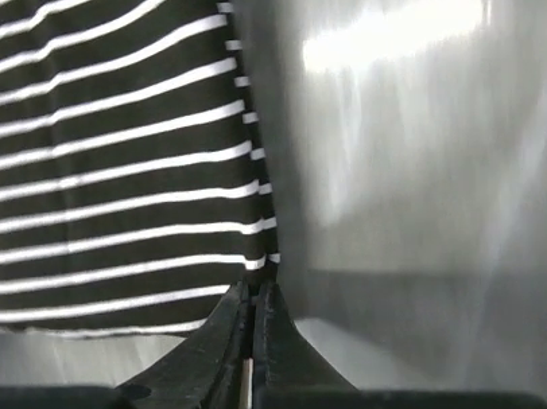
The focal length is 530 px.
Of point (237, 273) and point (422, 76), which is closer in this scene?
point (422, 76)

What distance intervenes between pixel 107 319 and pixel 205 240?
0.192 feet

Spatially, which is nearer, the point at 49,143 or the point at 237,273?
the point at 237,273

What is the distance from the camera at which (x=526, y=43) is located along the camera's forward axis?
10.7 cm

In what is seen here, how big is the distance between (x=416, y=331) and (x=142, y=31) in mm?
108

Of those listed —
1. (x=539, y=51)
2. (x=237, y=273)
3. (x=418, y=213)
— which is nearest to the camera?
(x=539, y=51)

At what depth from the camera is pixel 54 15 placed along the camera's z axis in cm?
15.9

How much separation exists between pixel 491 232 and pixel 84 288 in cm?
13.5

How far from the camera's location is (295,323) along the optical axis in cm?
15.4

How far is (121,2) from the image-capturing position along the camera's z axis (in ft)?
0.474

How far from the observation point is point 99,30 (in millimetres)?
151

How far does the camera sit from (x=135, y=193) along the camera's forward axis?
0.162 metres

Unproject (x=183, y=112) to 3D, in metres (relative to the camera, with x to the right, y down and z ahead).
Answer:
(-0.024, -0.025, 0.144)

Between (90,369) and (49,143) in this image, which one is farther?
(90,369)

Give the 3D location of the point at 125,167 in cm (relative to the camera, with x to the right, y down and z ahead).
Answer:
(-4.5, -1.1, 16.1)

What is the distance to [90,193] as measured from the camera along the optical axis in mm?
171

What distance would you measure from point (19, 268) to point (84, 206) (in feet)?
0.159

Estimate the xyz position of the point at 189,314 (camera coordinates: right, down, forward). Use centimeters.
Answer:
(-2.6, 3.4, 16.4)

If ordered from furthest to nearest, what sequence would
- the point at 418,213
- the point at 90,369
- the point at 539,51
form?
1. the point at 90,369
2. the point at 418,213
3. the point at 539,51

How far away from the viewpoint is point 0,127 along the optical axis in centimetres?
18.8

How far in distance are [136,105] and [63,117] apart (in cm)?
3.2

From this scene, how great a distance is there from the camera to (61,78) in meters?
0.164

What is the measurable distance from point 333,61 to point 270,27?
2.0 cm
